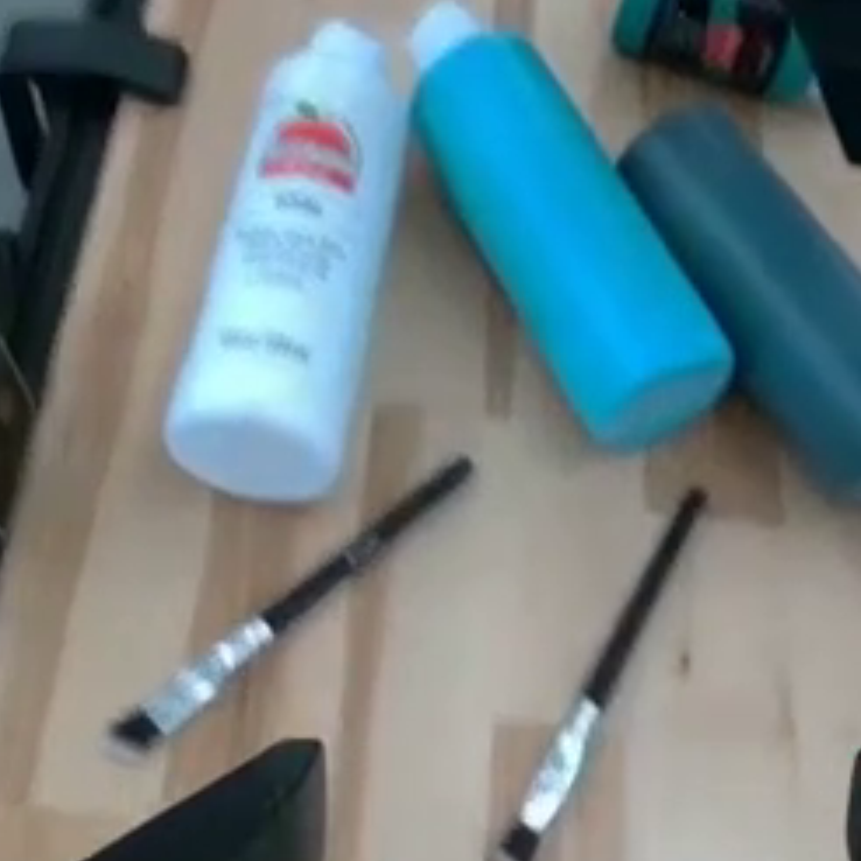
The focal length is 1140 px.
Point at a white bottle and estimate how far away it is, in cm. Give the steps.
Position in the image: (281, 274)
Edge pixels: (220, 245), (381, 278)
Span in the image = √((381 - 220)² + (278 - 245)²) = 164 px
True span ≈ 4.6 cm
Distance = focal length × true span / span in the image = 1140 × 4.6 / 164 = 32.0 cm
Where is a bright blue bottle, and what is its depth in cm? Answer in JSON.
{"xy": [565, 229], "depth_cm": 34.4}
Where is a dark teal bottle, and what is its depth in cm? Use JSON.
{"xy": [806, 306], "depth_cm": 34.7}
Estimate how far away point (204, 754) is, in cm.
30.4
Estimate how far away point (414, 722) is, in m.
0.318
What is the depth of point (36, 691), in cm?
30.3
